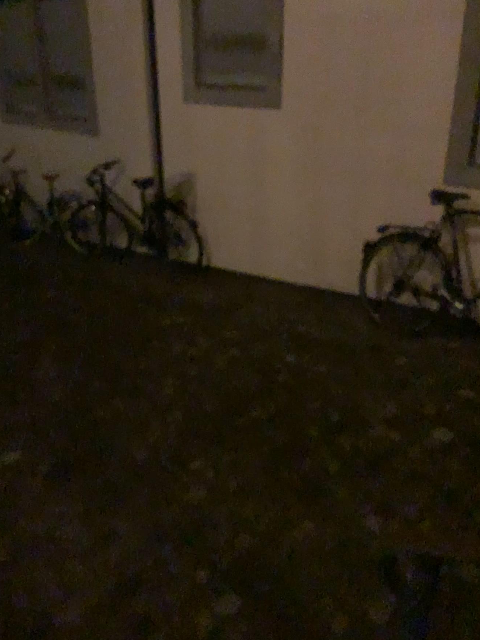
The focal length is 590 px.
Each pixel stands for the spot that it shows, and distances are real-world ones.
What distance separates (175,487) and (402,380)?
158cm

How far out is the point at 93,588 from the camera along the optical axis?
7.12 ft

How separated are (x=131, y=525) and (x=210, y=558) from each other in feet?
1.32

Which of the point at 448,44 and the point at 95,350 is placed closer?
the point at 448,44

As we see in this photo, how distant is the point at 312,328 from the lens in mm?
4357

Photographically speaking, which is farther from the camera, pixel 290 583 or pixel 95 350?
pixel 95 350

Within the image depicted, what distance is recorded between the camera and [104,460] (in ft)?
9.66

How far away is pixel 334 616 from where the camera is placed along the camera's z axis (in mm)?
1992

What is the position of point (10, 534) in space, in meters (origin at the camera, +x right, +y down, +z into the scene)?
(-0.96, 0.90, 2.47)

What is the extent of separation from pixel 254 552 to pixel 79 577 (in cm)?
67

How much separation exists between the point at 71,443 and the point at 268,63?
323 cm

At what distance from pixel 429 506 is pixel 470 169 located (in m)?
2.35

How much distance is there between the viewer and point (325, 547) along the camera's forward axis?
2.30 m

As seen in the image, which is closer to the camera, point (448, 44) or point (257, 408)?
point (257, 408)

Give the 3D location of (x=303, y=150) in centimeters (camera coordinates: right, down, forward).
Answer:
(50, -133, 462)

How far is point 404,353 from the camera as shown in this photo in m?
3.87

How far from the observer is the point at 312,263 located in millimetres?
4934

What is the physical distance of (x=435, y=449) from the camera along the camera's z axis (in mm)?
2881

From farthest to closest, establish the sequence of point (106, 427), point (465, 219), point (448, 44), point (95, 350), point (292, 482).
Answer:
point (95, 350), point (465, 219), point (448, 44), point (106, 427), point (292, 482)

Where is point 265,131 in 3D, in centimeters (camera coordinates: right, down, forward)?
(21, -154, 481)

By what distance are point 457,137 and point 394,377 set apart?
1630 millimetres

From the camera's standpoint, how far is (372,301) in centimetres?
461

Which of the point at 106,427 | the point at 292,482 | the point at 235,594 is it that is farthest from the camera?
the point at 106,427
